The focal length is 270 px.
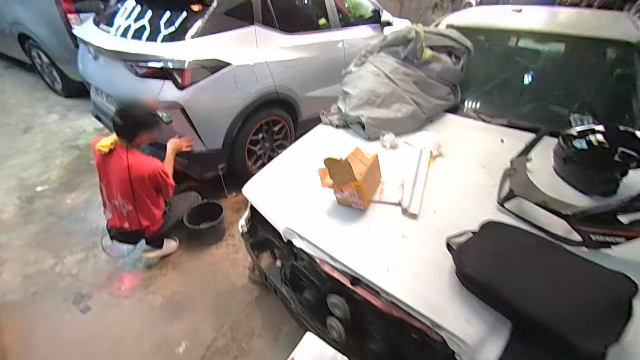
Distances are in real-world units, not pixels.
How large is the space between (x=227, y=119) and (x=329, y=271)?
1.544 metres

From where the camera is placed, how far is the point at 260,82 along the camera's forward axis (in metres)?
2.137

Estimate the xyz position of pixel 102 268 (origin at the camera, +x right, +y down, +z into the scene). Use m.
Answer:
(-1.436, 0.586, 1.817)

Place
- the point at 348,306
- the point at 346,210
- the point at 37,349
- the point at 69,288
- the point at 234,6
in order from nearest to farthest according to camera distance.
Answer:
1. the point at 348,306
2. the point at 346,210
3. the point at 37,349
4. the point at 69,288
5. the point at 234,6

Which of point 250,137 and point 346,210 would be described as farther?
point 250,137

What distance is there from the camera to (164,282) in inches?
70.98

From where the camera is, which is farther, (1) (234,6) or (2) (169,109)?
(1) (234,6)

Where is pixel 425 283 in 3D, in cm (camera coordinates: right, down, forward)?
(31.6, 30.9, 82.4)

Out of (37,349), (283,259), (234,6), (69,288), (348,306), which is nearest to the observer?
(348,306)

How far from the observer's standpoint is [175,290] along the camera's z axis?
5.675 feet

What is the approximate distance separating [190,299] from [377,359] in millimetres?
1220

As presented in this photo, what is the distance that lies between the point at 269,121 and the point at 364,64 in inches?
41.14

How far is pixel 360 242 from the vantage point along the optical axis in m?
0.992

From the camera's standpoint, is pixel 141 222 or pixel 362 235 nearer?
pixel 362 235

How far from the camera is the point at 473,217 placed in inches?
39.48

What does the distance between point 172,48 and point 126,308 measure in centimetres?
177.9

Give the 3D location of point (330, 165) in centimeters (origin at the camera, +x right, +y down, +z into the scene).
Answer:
(4.0, -5.3, 102.6)

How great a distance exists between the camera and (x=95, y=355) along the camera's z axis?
1.444 m

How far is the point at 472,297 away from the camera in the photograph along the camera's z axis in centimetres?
78.3

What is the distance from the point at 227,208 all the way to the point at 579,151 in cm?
229.6

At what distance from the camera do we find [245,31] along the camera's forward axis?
7.040ft

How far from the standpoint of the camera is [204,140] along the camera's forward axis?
2037 millimetres

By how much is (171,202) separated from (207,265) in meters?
0.496
